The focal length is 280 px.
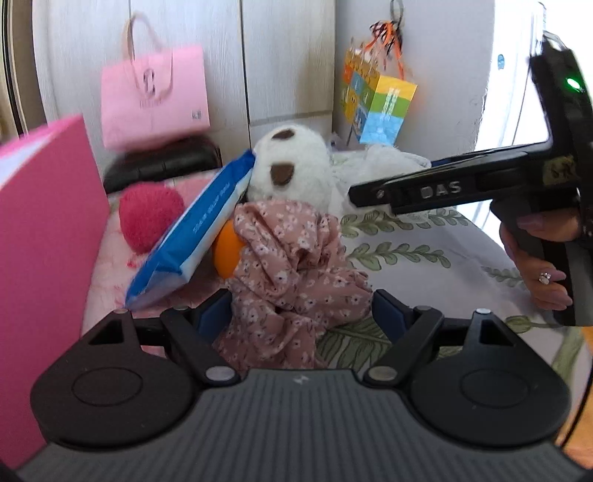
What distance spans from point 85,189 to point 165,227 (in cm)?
9.2

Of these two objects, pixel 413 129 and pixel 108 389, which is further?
pixel 413 129

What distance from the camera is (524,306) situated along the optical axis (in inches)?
6.02

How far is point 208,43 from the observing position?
0.68 metres

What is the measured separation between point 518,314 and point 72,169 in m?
0.36

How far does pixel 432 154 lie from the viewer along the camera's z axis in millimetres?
607

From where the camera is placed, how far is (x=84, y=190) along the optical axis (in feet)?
0.62

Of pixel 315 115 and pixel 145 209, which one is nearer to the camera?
pixel 145 209

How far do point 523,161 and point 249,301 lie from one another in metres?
0.15

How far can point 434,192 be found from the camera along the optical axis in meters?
0.14

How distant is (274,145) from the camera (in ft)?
0.65

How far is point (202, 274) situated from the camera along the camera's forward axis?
0.604 feet

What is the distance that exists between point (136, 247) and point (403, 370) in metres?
0.21

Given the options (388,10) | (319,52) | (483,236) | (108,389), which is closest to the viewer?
(108,389)

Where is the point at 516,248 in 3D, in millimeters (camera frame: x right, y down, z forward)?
(145, 13, 143)

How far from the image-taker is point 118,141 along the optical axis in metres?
0.61

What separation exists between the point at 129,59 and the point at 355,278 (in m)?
0.88

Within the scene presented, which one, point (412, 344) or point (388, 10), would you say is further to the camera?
point (388, 10)

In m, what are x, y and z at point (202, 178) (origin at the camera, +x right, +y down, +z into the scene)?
(-0.109, -0.057, 0.295)

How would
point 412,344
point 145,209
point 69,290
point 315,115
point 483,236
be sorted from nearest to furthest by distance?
point 412,344 → point 69,290 → point 145,209 → point 483,236 → point 315,115

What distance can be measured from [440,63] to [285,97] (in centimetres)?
56.7

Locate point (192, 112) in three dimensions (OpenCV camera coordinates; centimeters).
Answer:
(-28.5, -31.3, 66.0)

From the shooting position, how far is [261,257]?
0.444 feet
